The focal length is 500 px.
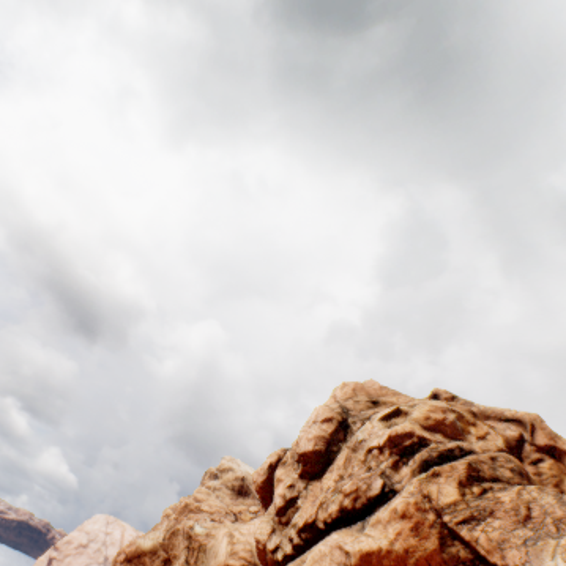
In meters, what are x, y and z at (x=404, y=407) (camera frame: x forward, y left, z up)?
(26.69, -5.84, -6.61)

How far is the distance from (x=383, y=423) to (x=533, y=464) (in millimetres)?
9871

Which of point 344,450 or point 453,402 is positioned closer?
point 344,450

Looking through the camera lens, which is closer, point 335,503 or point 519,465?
point 335,503

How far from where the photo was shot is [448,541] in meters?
20.7

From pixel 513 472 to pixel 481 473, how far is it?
2270 millimetres

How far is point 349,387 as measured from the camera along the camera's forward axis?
102ft

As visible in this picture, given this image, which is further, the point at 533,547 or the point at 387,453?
the point at 387,453

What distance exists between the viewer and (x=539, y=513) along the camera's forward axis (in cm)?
2249

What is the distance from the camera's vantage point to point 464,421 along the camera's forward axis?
89.7ft

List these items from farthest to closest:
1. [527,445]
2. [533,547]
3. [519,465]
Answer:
[527,445], [519,465], [533,547]

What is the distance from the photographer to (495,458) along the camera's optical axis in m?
25.4

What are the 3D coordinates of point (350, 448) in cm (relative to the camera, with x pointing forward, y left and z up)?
(2513, -307, -836)

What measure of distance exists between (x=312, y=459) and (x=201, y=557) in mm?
13233

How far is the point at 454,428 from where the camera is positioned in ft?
87.0

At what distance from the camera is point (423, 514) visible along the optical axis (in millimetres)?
21062

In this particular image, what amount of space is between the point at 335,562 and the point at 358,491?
11.6 ft

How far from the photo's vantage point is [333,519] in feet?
73.7

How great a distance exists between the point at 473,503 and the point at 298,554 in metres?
7.90

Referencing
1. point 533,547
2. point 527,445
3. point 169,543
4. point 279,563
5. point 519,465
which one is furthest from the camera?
point 169,543

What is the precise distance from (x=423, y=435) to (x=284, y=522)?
311 inches

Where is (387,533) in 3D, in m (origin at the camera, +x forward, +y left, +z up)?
(20.67, -3.97, -10.29)

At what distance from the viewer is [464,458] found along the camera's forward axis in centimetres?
2436
